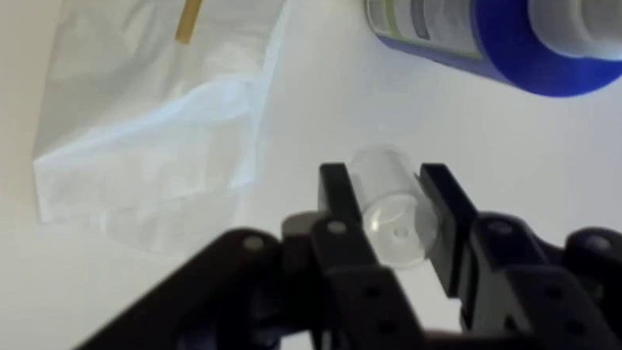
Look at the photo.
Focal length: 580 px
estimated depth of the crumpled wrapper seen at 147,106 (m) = 0.27
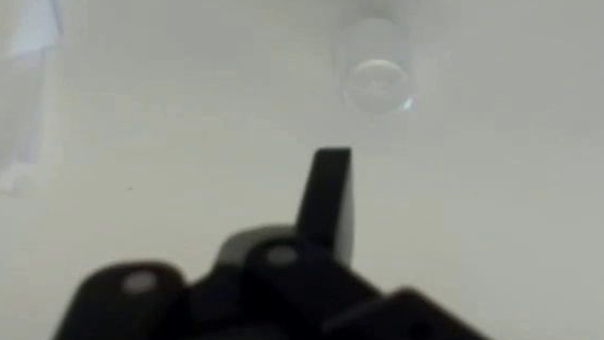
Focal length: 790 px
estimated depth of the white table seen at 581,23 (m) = 0.24
